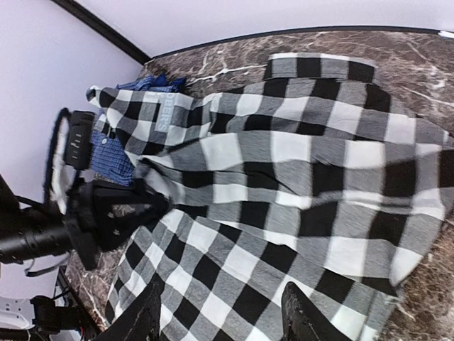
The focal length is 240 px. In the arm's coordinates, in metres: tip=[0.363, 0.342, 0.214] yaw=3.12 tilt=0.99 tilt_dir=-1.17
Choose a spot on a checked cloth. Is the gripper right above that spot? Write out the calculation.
Checked cloth: pixel (284, 185)
Where the gripper would land: (313, 276)
Offset right in the image ≈ -0.017 m
Offset up in the image ≈ 0.105 m
Image right, in the arm's axes = (cos(yaw), sin(yaw)) = (cos(3.12), sin(3.12)) = (-1.000, 0.022)
Image up, in the arm's axes = (-sin(yaw), cos(yaw)) = (-0.022, -1.000)
Move = offset right × image right + offset up × image up = -0.017 × (-1.000, 0.022) + 0.105 × (-0.022, -1.000) = (0.015, -0.105) m
Target = tip + move = (0.363, 0.342) + (0.015, -0.105) = (0.378, 0.237) m
Distance to move = √(0.015² + (-0.105)²) = 0.106 m
Lined up (within 0.02 m)? 0.106 ≥ 0.02, so no
